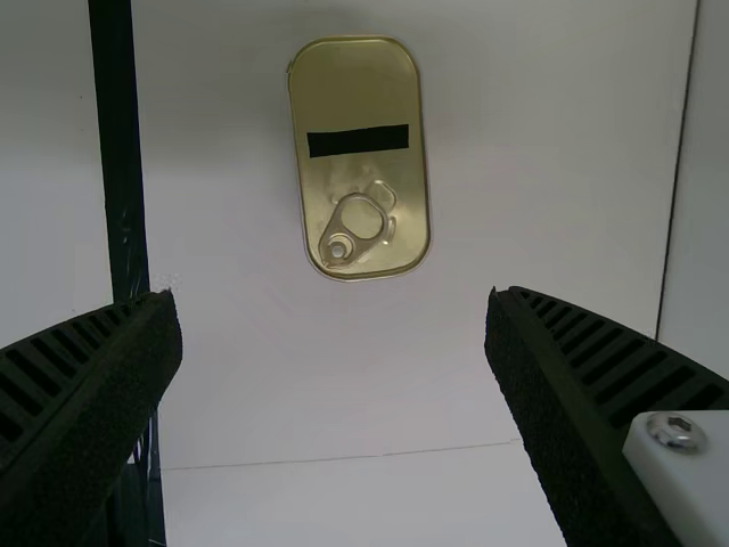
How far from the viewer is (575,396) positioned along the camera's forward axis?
7.5cm

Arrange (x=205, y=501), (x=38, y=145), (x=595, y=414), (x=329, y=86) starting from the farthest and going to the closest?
(x=205, y=501), (x=38, y=145), (x=329, y=86), (x=595, y=414)

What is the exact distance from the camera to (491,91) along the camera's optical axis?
240mm

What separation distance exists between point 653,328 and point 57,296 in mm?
342

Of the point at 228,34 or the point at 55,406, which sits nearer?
the point at 55,406

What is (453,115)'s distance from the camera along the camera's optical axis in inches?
9.40

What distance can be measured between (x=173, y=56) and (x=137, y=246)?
9.4cm

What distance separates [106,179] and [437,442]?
23.2cm

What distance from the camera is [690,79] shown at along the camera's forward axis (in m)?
0.26

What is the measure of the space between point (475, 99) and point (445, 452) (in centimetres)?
20.5

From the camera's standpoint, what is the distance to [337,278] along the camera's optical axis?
196 mm

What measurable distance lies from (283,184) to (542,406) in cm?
18.1

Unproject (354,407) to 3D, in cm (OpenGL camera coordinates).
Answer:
(-0.6, -7.7, -25.7)

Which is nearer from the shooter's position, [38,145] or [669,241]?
[38,145]

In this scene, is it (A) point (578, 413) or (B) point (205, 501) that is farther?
(B) point (205, 501)

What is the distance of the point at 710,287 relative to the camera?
24.9 cm

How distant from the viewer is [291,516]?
0.26 meters

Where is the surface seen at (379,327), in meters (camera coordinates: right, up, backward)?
(0.008, -0.031, -0.252)

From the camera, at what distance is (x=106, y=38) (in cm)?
20.7

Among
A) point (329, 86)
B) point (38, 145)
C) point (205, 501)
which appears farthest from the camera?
point (205, 501)

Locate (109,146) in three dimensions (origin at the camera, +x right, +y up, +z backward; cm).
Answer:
(-12.4, 6.1, -21.5)

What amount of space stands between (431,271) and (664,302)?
15.4cm

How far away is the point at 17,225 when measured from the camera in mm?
214
